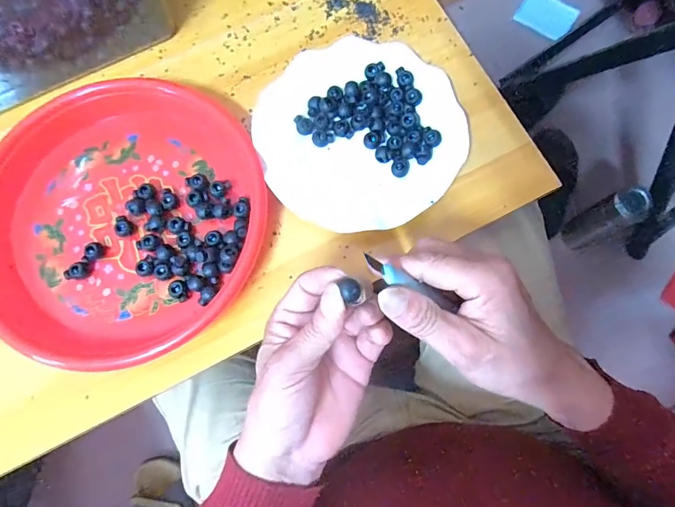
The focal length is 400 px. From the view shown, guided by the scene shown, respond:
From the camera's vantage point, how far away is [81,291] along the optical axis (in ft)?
1.186

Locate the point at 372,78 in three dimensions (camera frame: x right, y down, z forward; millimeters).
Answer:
(34, -163, 374)

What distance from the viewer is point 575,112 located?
2.807ft

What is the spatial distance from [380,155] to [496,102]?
0.127 m

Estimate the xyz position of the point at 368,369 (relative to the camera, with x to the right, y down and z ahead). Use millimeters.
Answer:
(23, 83, 289)

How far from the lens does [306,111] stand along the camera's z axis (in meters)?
0.377

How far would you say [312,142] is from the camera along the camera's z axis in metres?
0.378

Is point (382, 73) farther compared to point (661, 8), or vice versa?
point (661, 8)

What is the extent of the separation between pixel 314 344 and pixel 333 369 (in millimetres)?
48

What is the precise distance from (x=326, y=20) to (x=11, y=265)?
0.377 m

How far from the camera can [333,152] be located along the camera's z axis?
14.93 inches

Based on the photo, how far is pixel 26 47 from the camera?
0.374m

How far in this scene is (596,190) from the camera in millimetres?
863

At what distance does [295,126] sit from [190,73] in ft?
0.426

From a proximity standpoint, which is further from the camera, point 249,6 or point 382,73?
point 249,6

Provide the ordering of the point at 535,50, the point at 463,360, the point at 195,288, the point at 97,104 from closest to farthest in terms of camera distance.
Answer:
the point at 463,360, the point at 195,288, the point at 97,104, the point at 535,50

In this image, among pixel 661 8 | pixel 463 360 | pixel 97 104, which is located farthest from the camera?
pixel 661 8

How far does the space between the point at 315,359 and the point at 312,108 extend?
0.775ft

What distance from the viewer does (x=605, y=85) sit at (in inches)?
32.21

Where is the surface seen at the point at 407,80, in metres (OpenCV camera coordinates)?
(0.065, -0.159, 0.369)

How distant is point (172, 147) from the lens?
38.8 centimetres

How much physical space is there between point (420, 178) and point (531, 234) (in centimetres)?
13.5

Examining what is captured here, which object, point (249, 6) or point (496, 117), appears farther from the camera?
point (249, 6)
